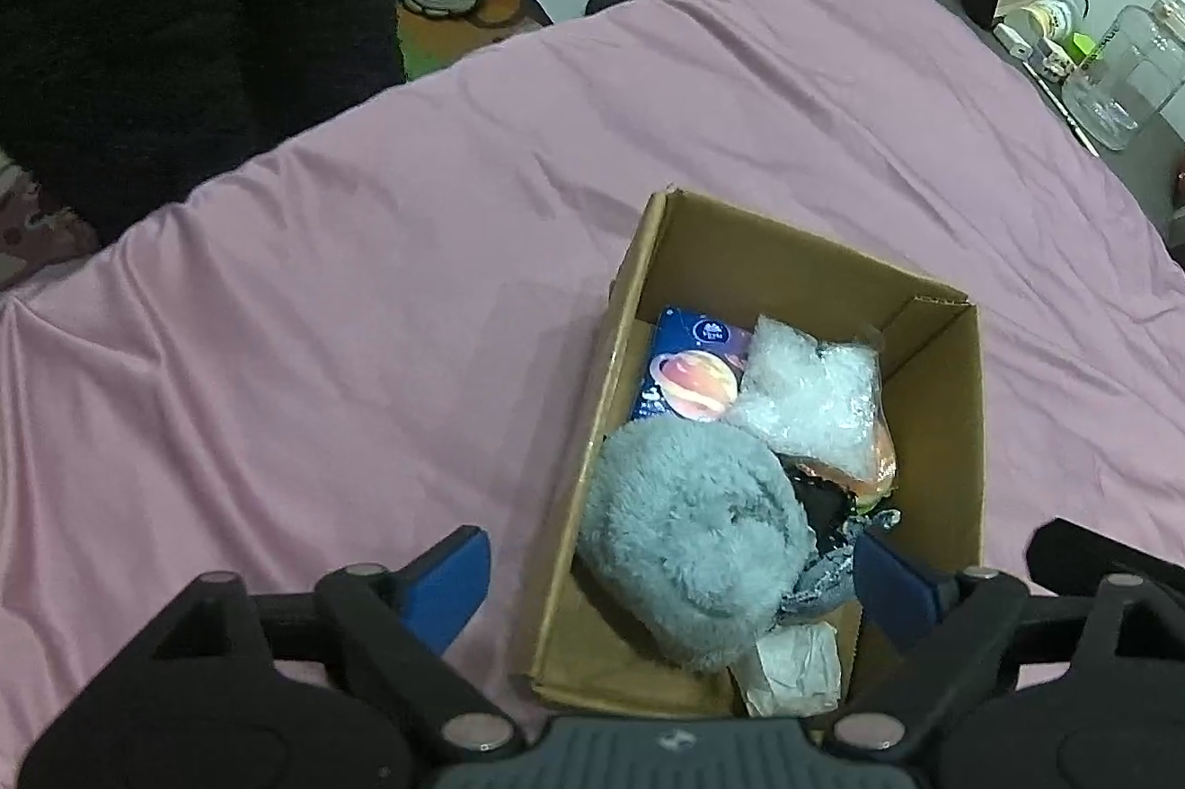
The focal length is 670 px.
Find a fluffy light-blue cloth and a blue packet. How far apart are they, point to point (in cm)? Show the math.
Fluffy light-blue cloth: at (693, 521), depth ≈ 21.5 cm
Blue packet: at (698, 355), depth ≈ 31.3 cm
Offset in the image plane ≈ 5.7 cm
Depth offset = 31.3 - 21.5 = 9.8 cm
Total distance = √(offset in the image plane² + depth offset²) = √(5.7² + 9.8²) = 11.3 cm
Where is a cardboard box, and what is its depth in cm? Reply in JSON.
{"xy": [703, 254], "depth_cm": 29.5}
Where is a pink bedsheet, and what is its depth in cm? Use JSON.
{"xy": [323, 363], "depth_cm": 27.7}
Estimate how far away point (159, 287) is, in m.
0.261
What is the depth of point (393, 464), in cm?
27.1
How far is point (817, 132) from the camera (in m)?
0.441
